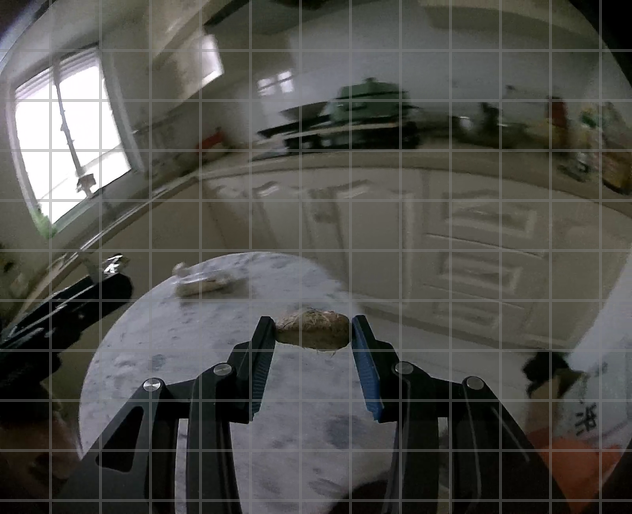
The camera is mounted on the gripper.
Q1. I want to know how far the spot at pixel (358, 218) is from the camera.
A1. 85.2cm.

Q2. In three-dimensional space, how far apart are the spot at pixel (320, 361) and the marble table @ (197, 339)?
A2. 20.8cm.

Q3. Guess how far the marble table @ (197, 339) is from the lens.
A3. 35.0cm.

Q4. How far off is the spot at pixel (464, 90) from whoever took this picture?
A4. 72.5cm.

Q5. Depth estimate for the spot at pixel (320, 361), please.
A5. 28.0cm.

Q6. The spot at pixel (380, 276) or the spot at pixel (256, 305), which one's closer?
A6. The spot at pixel (256, 305).

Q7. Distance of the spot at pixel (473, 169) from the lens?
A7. 51.8cm.

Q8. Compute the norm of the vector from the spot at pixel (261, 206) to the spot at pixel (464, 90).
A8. 111.6cm.

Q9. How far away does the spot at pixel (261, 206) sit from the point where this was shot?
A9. 110.7cm.

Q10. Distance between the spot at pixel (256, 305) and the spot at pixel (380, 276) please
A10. 68.5cm.

